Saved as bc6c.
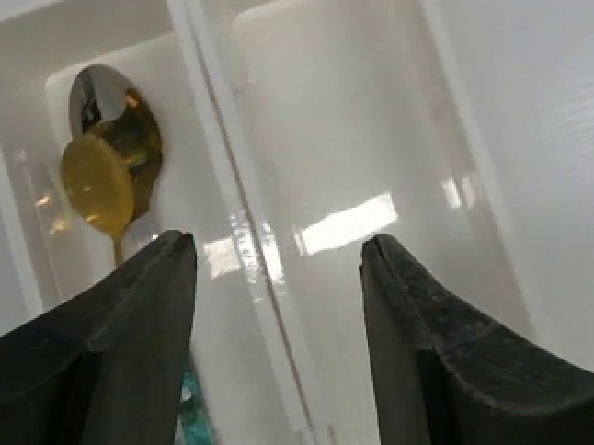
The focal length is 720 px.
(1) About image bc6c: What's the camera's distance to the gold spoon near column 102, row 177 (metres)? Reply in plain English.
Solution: The depth of the gold spoon near column 102, row 177 is 0.332m.
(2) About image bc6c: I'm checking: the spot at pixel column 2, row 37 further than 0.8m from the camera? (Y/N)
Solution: N
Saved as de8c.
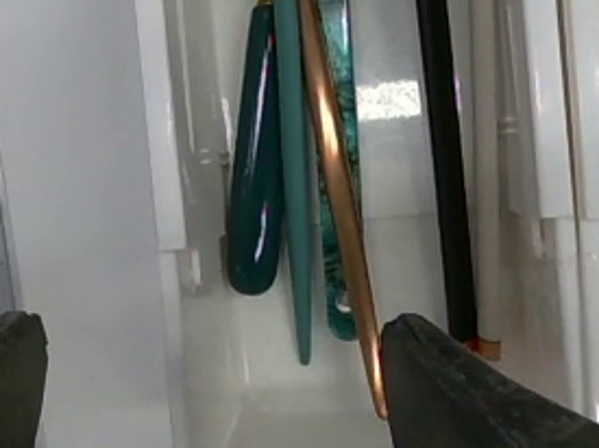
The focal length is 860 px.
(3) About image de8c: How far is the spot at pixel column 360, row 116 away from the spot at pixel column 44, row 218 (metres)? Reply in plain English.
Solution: A string stretched from the spot at pixel column 360, row 116 to the spot at pixel column 44, row 218 would measure 0.105m.
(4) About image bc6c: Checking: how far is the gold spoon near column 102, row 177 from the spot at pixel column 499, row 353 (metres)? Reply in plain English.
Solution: The vector from the gold spoon near column 102, row 177 to the spot at pixel column 499, row 353 has a length of 0.276m.
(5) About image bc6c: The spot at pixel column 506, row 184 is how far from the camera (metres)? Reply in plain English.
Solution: Relative to the camera, the spot at pixel column 506, row 184 sits at a depth of 0.334m.
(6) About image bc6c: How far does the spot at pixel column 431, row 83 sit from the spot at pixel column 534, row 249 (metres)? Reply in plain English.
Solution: The segment joining the spot at pixel column 534, row 249 and the spot at pixel column 431, row 83 has a length of 0.090m.
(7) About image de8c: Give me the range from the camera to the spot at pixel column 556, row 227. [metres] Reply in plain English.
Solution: Measured from the camera, the spot at pixel column 556, row 227 is 0.196m away.
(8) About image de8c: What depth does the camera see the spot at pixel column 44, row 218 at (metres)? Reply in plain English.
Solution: The spot at pixel column 44, row 218 has a depth from the camera of 0.269m.
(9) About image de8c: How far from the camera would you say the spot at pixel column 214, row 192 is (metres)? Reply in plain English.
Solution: Measured from the camera, the spot at pixel column 214, row 192 is 0.239m away.
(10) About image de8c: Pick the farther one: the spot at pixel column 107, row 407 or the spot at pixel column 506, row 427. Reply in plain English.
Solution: Depth comparison of the spot at pixel column 107, row 407 and the spot at pixel column 506, row 427: the farther is the spot at pixel column 107, row 407.
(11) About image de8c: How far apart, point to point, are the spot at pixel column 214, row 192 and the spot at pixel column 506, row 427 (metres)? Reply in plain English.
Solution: The distance separating the spot at pixel column 214, row 192 and the spot at pixel column 506, row 427 is roughly 0.158m.
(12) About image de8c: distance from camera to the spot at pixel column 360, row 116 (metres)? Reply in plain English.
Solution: Relative to the camera, the spot at pixel column 360, row 116 sits at a depth of 0.253m.
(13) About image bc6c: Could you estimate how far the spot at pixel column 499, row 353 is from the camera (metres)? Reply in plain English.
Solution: The range from the camera to the spot at pixel column 499, row 353 is 0.083m.
